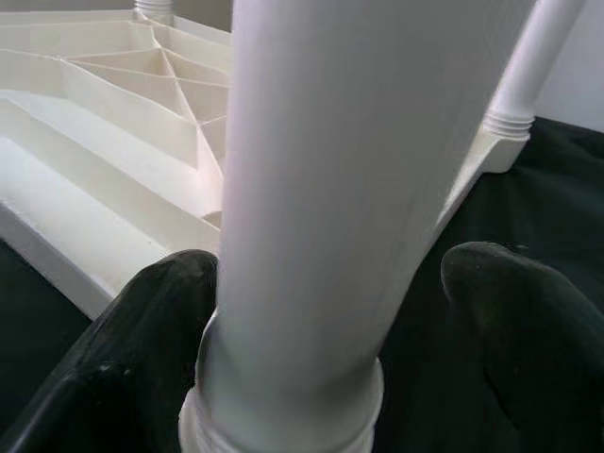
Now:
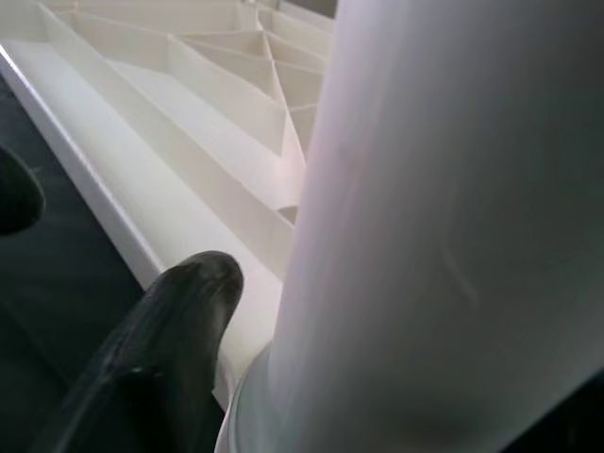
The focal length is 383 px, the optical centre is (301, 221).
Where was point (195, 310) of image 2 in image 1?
on the gripper
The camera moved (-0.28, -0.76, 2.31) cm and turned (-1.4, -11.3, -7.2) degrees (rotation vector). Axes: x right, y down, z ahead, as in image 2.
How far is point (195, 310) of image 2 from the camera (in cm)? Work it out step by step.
Same point in image 1: it moves with the camera, so can't triangulate
Estimated depth ≈ 7.1 cm
